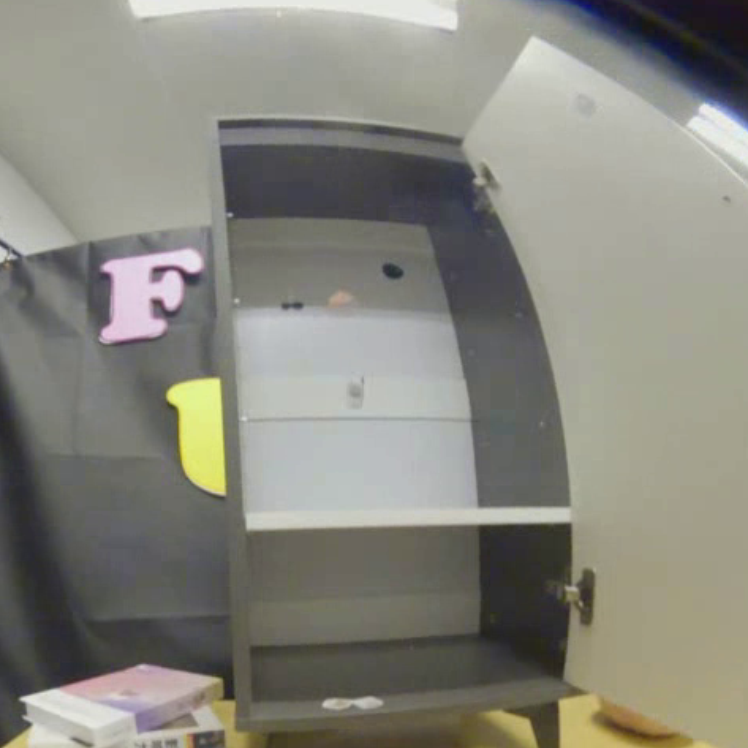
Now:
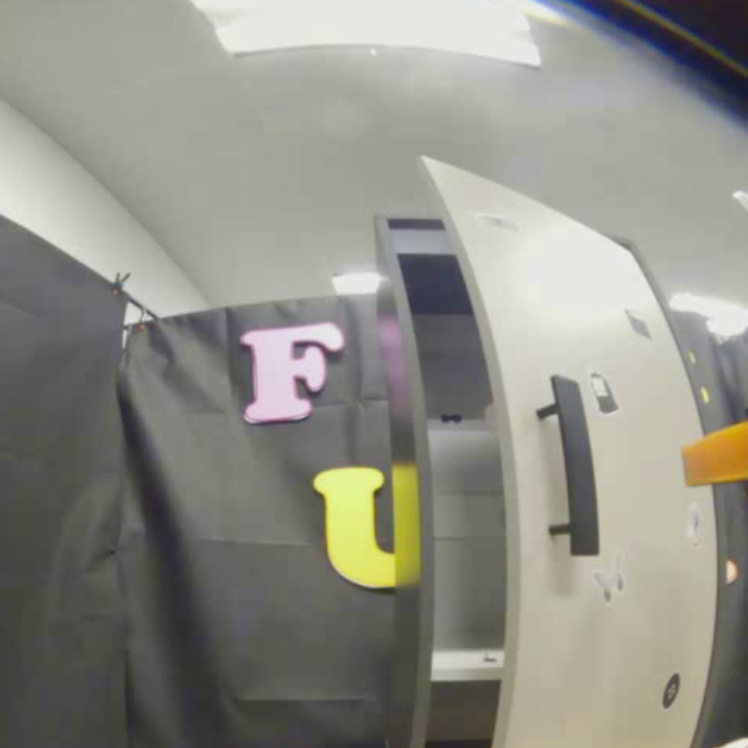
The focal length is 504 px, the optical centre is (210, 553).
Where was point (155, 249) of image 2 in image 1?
[26, 190]
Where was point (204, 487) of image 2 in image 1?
[55, 408]
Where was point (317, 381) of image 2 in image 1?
[173, 302]
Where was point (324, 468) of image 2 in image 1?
[178, 381]
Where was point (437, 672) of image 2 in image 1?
[250, 527]
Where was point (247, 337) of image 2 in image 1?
[107, 266]
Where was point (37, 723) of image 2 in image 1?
out of view
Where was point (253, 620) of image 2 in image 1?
[105, 538]
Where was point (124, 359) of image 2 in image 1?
out of view
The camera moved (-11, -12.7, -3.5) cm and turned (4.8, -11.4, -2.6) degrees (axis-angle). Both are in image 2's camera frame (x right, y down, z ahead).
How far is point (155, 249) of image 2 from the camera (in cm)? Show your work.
Match in image 1: (26, 190)
Lens distortion: too large to triangulate
Depth ≈ 252.1 cm
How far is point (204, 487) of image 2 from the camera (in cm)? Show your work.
Match in image 1: (55, 408)
Lens distortion: too large to triangulate
Depth ≈ 127.4 cm
